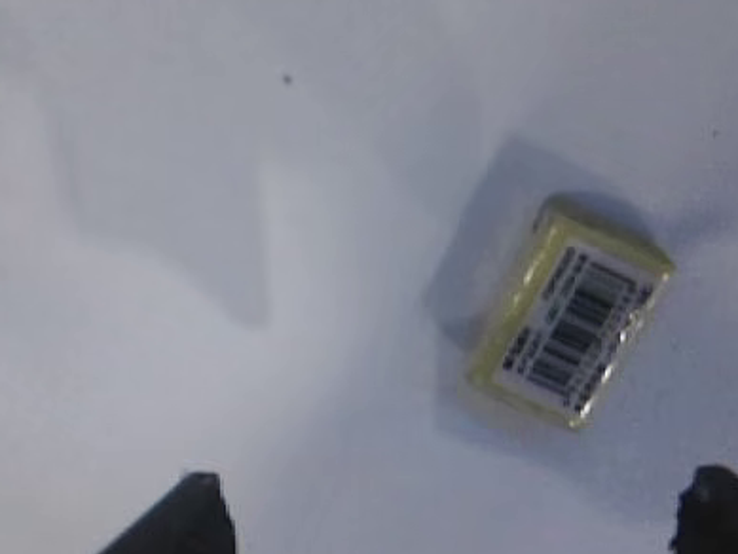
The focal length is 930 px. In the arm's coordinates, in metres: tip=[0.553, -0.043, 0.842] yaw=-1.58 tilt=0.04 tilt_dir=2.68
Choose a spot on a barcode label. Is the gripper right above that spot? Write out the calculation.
Barcode label: at (571, 334)
Where the gripper would land: (451, 336)
Error right in the image ~ 0.019 m
Error up in the image ~ 0.006 m
Image right, in the arm's axes = (cos(yaw), sin(yaw)) = (cos(-1.58), sin(-1.58)) = (-0.009, -1.000)
Image up, in the arm's axes = (-sin(yaw), cos(yaw)) = (1.000, -0.009)
Move = error right * image right + error up * image up = 0.019 * (-0.009, -1.000) + 0.006 * (1.000, -0.009) = (0.006, -0.019) m
Target = tip + move = (0.553, -0.043) + (0.006, -0.019) = (0.559, -0.062) m
Length of the move = sqrt(0.006**2 + (-0.019)**2) = 0.01992 m
Lined up (within 0.02 m)? 0.01992 < 0.02, so yes
